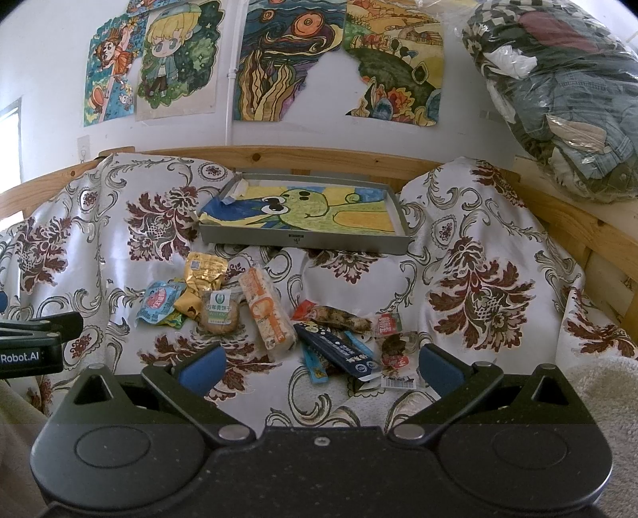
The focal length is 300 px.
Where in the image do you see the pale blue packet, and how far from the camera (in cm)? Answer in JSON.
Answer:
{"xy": [160, 303], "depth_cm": 37.3}

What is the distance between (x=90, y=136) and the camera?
2.204 feet

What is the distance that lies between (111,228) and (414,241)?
520 millimetres

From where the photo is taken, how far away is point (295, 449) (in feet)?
0.167

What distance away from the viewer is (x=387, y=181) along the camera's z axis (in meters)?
0.676

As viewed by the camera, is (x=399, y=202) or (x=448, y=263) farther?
(x=399, y=202)

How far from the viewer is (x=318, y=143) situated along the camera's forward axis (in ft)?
2.322

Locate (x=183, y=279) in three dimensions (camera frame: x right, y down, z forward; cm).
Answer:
(-22.3, 0.7, 44.3)

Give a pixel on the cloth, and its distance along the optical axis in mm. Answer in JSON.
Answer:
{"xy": [479, 247], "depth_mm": 387}

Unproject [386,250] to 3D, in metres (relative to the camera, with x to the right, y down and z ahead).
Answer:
(0.104, -0.040, 0.480)

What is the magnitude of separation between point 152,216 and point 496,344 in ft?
1.906

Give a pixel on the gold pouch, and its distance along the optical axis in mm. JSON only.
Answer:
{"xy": [203, 275], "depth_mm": 407}

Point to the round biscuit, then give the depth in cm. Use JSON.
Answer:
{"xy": [219, 315], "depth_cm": 36.7}

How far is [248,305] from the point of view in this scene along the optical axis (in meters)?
0.380

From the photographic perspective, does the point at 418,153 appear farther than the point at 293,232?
Yes

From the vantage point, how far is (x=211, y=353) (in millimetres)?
108

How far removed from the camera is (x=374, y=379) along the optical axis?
0.916 feet

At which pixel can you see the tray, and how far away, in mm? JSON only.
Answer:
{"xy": [303, 238], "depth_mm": 471}

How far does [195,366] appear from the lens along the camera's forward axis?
0.096 m

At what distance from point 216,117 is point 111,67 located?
1.475 ft

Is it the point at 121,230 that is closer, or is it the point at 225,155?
the point at 121,230

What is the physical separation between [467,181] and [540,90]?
0.803 ft

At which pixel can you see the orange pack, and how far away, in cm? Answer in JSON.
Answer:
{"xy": [267, 313], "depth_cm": 35.9}
